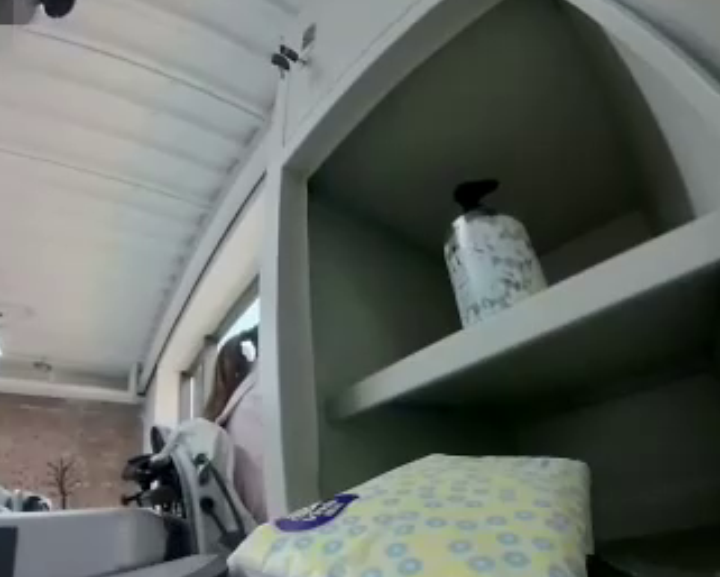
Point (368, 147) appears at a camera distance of 0.299 meters.
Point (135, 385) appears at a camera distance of 3.333 meters.
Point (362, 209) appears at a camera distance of 0.359 meters.
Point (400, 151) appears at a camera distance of 0.307 meters.
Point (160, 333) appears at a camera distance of 2.751 meters.
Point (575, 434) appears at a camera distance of 0.362 meters.
